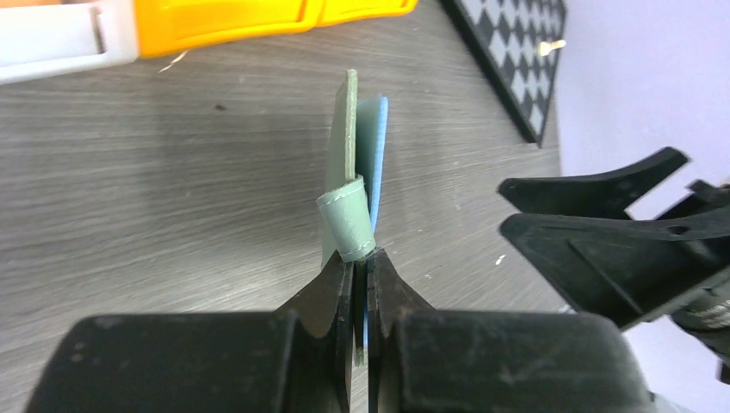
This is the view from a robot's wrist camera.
please estimate depth for the spot at (142,82)
I need it in cm.
Answer:
20.7 centimetres.
How much distance separates the camera from the spot at (498,157)? I need it in cm.
Answer:
51.3 centimetres.
Which is nearer to us in this shot, the spot at (308,145) or the spot at (622,390)?
Answer:
The spot at (622,390).
need distance the spot at (142,82) to the spot at (498,157)
I need it in cm.
Answer:
43.6 centimetres.
What's the depth to the spot at (579,298)? I need it in cm.
Answer:
20.4 centimetres.
